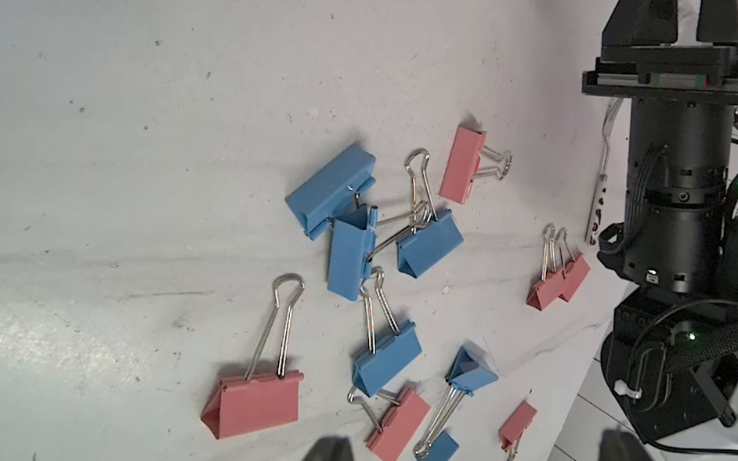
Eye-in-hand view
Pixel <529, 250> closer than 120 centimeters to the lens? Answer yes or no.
yes
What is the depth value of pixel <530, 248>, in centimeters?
52.5 centimeters
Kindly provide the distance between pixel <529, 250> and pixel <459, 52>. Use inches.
9.7 inches
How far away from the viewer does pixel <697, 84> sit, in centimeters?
21.4 centimeters
